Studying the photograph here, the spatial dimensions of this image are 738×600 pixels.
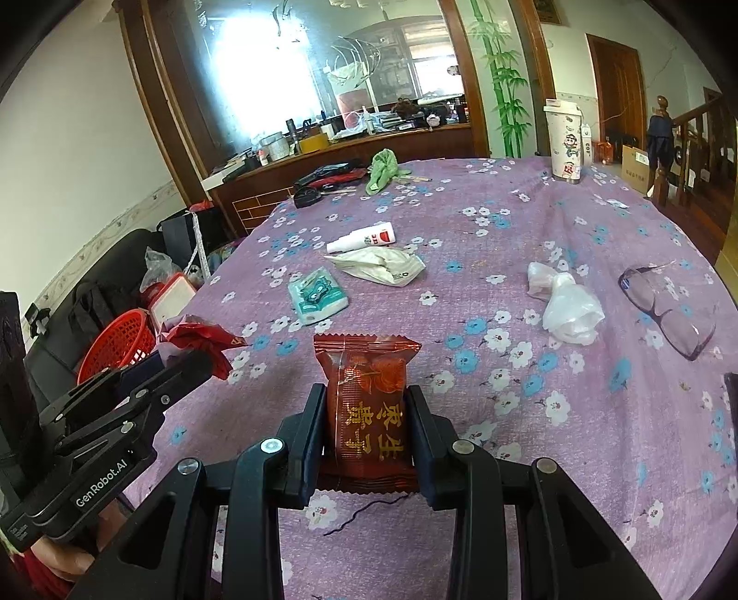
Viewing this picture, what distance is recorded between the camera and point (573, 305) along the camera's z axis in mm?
174

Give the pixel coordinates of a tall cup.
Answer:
(564, 139)

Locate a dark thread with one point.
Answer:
(358, 511)

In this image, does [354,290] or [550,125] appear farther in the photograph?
[550,125]

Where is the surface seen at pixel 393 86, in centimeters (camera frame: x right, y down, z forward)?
(10.8, -85.2, 77.7)

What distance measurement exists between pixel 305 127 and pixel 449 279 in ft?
3.196

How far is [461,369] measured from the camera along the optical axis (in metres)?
0.219

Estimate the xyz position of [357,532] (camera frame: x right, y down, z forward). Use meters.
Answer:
(-0.004, 0.138, 0.144)

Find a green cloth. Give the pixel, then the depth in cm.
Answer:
(383, 170), 59.0 cm

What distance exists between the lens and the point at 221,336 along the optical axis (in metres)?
0.150

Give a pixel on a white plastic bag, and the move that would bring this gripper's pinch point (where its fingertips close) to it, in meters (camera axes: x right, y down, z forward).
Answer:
(569, 307), offset (0.159, -0.045, 0.048)

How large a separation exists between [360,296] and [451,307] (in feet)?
0.349

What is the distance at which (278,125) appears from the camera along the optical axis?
100.5cm

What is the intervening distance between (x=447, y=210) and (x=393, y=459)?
43.1cm

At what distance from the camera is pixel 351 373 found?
0.110m

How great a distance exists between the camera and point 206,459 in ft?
0.685

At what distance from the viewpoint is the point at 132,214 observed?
1.144m

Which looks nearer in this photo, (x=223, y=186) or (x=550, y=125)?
(x=550, y=125)

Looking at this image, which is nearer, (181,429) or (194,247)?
(181,429)

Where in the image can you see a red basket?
(120, 342)

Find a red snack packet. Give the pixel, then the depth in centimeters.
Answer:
(366, 402), 10.2 centimeters

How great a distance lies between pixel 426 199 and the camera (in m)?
0.493

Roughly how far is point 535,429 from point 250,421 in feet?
0.774
